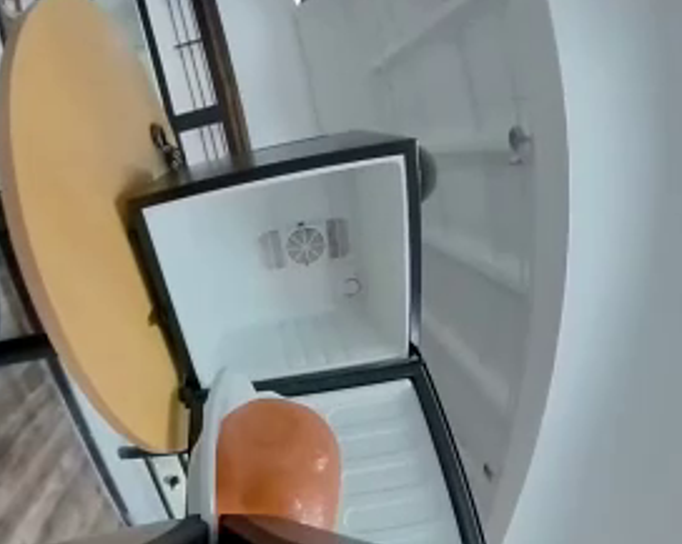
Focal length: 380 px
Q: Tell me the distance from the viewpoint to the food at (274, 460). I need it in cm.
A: 11.7 cm
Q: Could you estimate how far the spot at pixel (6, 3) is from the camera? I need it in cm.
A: 99.0 cm
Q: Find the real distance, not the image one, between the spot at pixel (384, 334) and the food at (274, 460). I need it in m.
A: 0.699 m
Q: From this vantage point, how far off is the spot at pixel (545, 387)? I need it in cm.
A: 177.6 cm
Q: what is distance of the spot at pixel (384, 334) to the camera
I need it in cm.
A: 80.4 cm
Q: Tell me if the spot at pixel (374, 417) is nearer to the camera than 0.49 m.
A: nope
